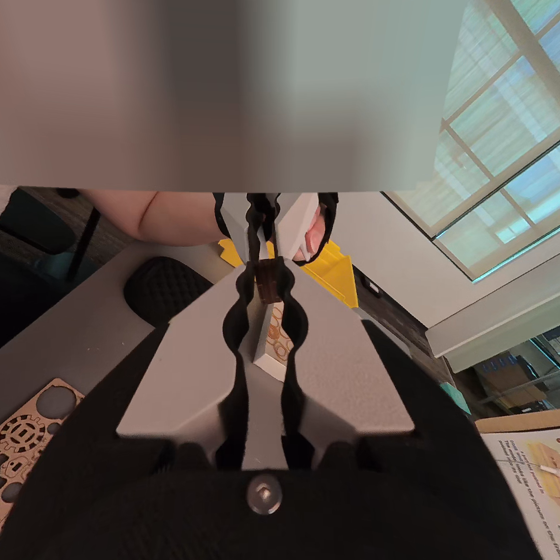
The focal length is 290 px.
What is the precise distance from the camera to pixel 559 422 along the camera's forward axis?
43.5 centimetres

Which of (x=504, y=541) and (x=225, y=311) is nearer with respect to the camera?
(x=504, y=541)

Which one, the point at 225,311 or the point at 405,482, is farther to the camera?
the point at 225,311

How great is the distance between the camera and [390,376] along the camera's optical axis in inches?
3.02

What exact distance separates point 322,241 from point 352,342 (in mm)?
150

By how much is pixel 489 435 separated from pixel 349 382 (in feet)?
1.738

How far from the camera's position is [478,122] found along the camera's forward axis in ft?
8.382

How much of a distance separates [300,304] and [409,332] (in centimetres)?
350.8

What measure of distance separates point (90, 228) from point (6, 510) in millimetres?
912

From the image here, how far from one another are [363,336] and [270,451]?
1.192ft

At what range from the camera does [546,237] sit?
290.2 centimetres

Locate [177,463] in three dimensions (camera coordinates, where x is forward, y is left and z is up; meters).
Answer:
(0.056, 0.020, -0.036)

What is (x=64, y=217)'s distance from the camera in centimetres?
125.6

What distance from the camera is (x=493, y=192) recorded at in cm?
279.1

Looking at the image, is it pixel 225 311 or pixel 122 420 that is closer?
pixel 122 420

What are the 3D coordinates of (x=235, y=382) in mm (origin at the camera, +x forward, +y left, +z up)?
(74, 11, -26)

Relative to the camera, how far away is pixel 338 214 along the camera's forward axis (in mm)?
2993

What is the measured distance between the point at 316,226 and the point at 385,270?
3260 mm

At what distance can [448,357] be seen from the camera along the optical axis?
346.7cm

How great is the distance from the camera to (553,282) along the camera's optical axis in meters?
2.834

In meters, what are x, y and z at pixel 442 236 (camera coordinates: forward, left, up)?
(3.085, -1.646, 0.430)
